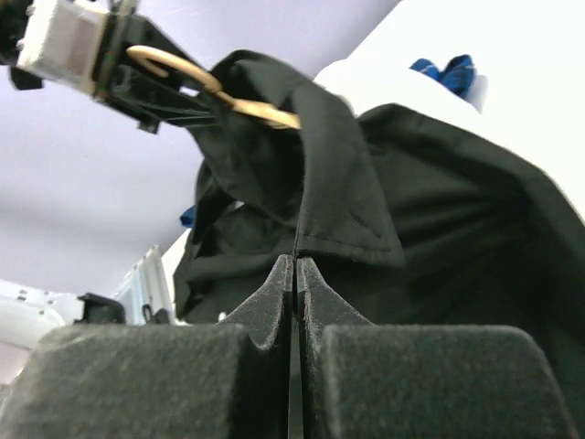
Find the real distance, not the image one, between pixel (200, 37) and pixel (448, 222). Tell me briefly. Pixel (448, 222) lies at a distance from pixel (200, 37) of about 566 millimeters.
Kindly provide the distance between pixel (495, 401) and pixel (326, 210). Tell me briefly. Pixel (495, 401) and pixel (326, 210) are 130 millimeters apart.
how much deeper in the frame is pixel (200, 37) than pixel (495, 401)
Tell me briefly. How much farther pixel (200, 37) is than pixel (495, 401) from the camera: 594 millimeters.
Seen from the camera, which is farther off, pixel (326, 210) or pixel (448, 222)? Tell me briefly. Given pixel (326, 210) and pixel (448, 222), the farther one from the lens is pixel (448, 222).
